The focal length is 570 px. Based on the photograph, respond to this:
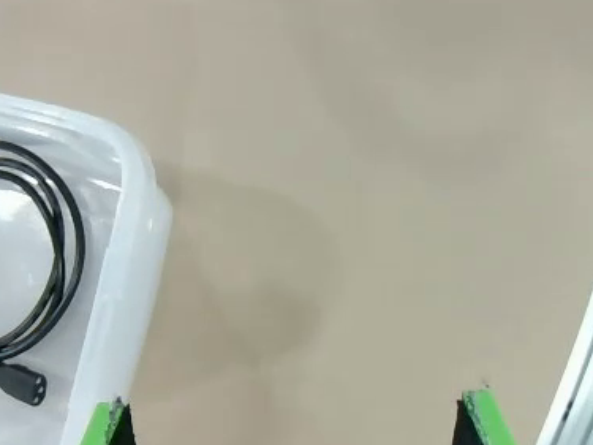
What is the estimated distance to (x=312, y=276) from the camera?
0.372m

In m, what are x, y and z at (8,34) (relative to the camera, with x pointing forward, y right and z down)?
(0.428, -0.242, -0.163)

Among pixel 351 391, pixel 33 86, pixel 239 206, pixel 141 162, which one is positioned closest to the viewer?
pixel 141 162

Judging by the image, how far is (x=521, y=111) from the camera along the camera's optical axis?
0.369 meters

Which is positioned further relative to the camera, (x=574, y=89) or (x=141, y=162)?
(x=574, y=89)

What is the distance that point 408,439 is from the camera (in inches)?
13.78

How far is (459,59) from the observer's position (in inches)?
14.92

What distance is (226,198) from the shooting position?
38.5 cm

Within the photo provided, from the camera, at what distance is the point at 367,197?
0.374 metres

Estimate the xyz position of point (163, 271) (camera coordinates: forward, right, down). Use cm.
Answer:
(38.3, -9.0, 3.3)

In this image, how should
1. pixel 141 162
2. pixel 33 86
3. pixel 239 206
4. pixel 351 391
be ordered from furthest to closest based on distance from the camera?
pixel 33 86 > pixel 239 206 > pixel 351 391 > pixel 141 162

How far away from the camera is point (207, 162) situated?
0.390 meters

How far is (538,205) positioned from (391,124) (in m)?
0.112

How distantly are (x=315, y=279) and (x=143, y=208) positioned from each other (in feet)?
0.436

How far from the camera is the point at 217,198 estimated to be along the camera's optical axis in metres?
0.386

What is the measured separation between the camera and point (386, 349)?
0.360 meters

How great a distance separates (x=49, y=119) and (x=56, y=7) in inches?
7.42

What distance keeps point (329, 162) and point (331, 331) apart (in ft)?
0.364

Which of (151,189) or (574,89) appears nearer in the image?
(151,189)

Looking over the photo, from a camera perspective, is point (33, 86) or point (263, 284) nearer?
point (263, 284)

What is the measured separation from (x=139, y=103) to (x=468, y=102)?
0.759ft

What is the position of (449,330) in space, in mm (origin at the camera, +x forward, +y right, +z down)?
(356, 99, 68)

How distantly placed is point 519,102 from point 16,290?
0.381 m
